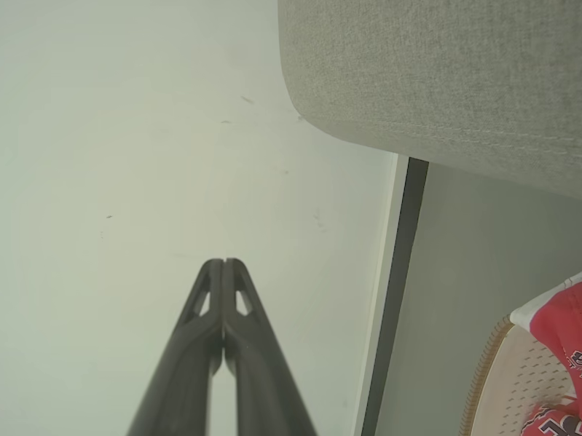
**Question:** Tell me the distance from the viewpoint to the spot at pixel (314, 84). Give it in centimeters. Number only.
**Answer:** 35.4

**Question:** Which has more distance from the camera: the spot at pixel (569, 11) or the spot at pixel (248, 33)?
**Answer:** spot at pixel (248, 33)

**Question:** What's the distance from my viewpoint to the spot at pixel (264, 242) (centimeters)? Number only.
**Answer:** 67.8

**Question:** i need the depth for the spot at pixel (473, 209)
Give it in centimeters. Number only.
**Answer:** 61.9

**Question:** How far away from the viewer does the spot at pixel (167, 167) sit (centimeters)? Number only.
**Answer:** 59.1

